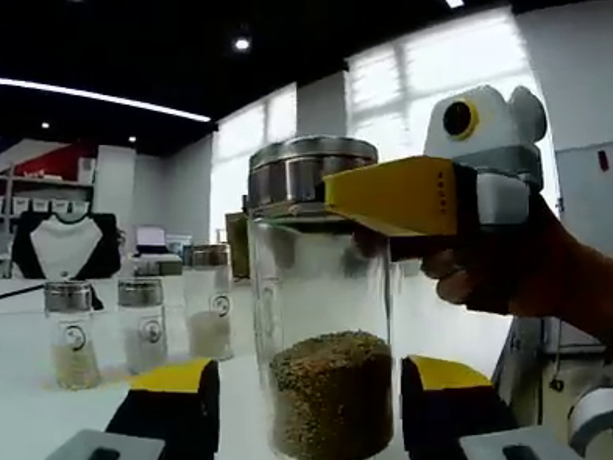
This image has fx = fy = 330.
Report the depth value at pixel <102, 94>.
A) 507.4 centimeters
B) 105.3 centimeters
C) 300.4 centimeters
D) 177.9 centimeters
C)
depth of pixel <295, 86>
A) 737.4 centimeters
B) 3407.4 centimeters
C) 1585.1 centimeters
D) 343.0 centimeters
D)
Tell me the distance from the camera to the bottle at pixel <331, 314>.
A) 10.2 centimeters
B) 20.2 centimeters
A)
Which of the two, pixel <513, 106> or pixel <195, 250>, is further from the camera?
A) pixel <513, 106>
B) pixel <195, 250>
B)
